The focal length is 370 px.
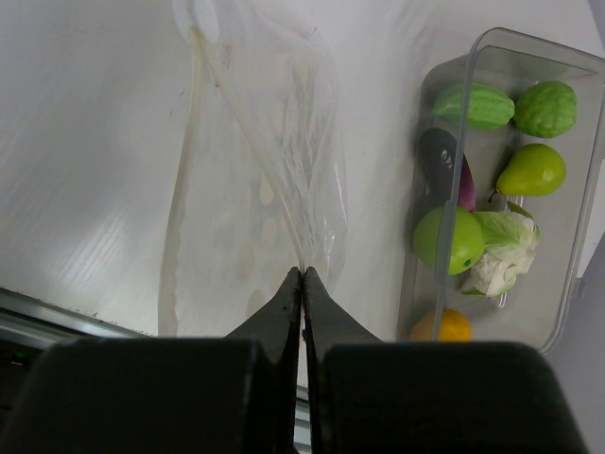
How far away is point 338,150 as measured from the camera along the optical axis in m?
0.390

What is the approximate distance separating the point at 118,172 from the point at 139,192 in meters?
0.022

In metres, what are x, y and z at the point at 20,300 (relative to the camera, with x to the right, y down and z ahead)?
(-0.214, 0.053, 0.274)

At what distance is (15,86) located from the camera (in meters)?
0.246

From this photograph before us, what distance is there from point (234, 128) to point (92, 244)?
0.491 ft

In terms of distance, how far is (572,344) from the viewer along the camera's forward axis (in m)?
0.788

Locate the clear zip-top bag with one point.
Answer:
(255,180)

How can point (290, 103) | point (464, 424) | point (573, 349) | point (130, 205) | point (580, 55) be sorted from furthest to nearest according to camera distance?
point (573, 349) > point (580, 55) > point (290, 103) > point (130, 205) > point (464, 424)

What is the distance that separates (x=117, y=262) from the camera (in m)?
0.305

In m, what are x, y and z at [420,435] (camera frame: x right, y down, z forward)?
(0.009, 0.017, 0.030)

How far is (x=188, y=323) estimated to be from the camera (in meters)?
0.337

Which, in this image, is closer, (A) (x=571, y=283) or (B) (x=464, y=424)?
(B) (x=464, y=424)

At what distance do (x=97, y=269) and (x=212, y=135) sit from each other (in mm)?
144

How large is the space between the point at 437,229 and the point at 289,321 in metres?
0.336

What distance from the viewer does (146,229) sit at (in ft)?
1.018

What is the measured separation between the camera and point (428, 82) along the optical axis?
0.428 meters

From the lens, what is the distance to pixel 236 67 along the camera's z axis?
0.310 m

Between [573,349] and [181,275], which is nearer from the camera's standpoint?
[181,275]
